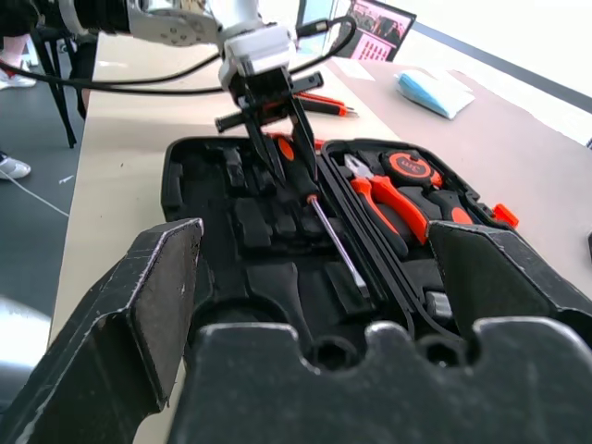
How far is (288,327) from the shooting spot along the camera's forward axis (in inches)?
2.05

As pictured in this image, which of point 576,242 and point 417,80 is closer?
point 576,242

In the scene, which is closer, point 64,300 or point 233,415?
point 233,415

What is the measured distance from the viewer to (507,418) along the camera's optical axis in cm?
3.8

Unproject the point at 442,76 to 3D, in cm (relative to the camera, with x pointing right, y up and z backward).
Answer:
(34.5, 31.9, -84.5)

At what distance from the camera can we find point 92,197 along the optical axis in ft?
0.981

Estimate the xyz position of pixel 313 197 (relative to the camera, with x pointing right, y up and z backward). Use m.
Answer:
(0.017, 0.015, -0.307)

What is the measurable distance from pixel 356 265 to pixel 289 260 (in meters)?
0.050

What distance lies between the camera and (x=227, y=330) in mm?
50

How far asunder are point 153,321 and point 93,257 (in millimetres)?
223

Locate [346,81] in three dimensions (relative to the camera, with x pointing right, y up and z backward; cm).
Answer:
(9.7, 24.1, -66.7)

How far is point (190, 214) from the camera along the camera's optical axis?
0.282 metres

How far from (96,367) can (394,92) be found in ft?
2.327

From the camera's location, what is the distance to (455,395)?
41 mm

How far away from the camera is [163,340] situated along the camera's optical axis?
68 mm

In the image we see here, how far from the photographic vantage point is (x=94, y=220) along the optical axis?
281mm

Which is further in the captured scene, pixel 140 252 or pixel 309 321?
pixel 309 321

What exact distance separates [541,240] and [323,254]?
11.08 inches

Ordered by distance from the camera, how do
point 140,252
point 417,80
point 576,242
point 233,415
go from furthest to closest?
point 417,80
point 576,242
point 140,252
point 233,415

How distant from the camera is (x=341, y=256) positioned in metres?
0.273

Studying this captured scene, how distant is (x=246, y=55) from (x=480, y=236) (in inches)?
10.10

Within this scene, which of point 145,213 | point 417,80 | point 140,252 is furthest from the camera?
point 417,80

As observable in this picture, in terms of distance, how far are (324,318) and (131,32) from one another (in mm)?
300
